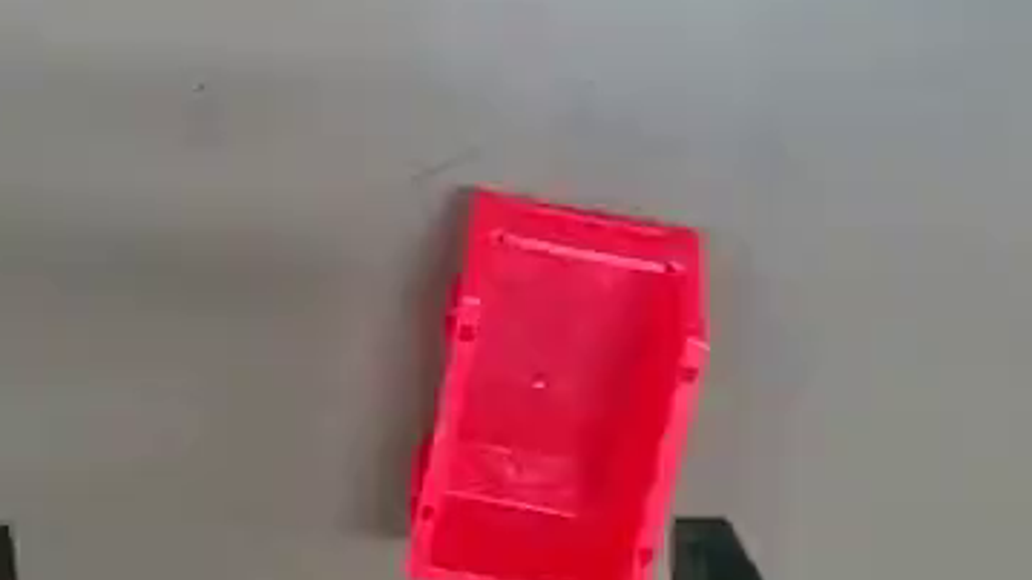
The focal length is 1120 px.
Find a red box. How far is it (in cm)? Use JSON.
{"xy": [573, 328], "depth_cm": 55.9}
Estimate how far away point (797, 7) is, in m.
0.54
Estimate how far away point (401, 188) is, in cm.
56.1
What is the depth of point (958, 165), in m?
0.55
